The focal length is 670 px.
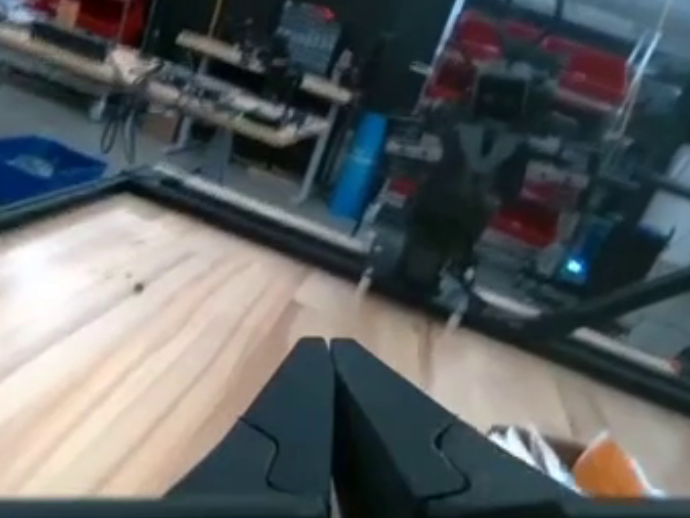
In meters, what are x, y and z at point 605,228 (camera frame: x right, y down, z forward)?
(1.547, -0.185, 4.187)

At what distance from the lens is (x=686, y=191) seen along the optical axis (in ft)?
13.12

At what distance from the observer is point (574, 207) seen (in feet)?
1.93

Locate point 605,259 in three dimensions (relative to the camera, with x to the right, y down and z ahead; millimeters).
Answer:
(1550, 0, 4196)

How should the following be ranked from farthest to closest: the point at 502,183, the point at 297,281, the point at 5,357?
the point at 297,281, the point at 502,183, the point at 5,357

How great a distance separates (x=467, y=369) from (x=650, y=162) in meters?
3.86

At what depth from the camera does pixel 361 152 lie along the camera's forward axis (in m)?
4.54

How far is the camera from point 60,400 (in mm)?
380

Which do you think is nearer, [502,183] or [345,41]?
[502,183]

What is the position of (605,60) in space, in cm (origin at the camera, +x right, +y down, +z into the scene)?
(164.4, -127.2, 443.8)

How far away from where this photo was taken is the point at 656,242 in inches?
163.09

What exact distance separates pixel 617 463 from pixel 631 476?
0.01 metres

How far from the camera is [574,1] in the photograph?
15.332 feet

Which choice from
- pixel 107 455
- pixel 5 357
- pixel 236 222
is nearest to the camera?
pixel 107 455

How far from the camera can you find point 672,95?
4256 mm

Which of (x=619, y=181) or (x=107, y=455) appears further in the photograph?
(x=619, y=181)

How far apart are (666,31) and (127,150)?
361.5cm

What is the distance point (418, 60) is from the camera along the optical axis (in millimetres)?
4583

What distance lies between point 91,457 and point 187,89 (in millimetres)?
1972

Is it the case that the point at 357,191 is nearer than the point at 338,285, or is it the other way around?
the point at 338,285

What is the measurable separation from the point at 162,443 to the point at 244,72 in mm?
4160

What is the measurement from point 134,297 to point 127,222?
0.18 meters

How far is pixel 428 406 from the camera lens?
8.1 centimetres
